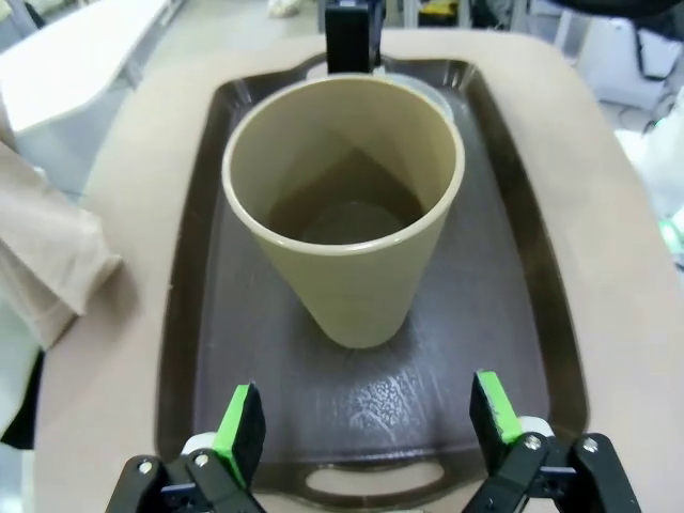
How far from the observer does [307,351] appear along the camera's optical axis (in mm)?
265

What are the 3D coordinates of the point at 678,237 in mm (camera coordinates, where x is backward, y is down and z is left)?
(-425, -38, -505)

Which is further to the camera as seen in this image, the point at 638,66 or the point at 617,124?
the point at 617,124

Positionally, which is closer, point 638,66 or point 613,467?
point 613,467

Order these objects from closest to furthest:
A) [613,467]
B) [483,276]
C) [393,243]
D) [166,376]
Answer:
[613,467] → [393,243] → [166,376] → [483,276]

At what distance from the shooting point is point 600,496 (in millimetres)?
64

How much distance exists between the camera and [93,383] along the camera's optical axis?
26.5cm

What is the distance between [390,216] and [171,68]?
1.444 ft

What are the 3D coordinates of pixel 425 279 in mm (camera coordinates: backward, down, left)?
(-283, 12, -62)

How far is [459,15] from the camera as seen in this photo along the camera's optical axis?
1533 mm

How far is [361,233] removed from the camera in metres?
0.23

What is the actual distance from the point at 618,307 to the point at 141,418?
1.262 feet

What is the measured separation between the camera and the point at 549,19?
6.805ft

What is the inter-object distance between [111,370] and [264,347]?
0.442 feet

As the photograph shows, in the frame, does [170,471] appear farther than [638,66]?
No

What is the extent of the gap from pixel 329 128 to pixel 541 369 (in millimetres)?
213

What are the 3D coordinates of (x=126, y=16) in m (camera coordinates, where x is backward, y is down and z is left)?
(-0.662, -0.563, 0.493)

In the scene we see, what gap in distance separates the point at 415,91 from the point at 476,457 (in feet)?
0.71

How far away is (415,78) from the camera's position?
0.38m

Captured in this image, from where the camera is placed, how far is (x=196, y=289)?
0.950 ft

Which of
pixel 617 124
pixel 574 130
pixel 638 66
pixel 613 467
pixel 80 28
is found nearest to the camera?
pixel 613 467

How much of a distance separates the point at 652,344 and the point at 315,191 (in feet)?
0.95

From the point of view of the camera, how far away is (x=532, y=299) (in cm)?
26.7
